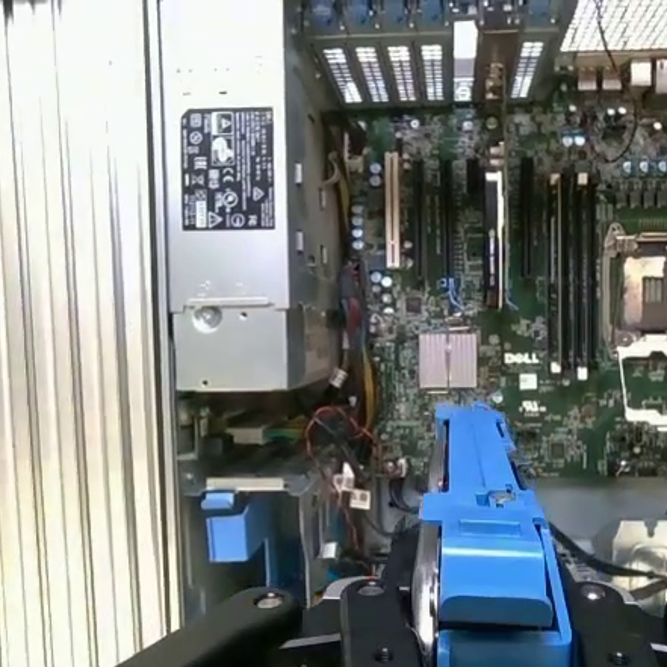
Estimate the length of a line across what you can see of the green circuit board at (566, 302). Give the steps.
Actual span ≈ 28.9 cm
Opposite edges: (555, 100), (576, 476)
Apparent span = √((576 − 555)² + (476 − 100)²) = 377 px
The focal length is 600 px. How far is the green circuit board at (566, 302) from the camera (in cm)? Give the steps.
Depth = focal length × actual span / apparent span = 600 × 28.9 / 377 = 46.0 cm
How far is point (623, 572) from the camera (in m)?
0.382
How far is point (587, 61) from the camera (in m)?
0.424
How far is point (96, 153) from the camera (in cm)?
48.1
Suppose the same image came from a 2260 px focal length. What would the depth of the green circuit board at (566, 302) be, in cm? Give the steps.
Depth = focal length × actual span / apparent span = 2260 × 28.9 / 377 = 173.2 cm
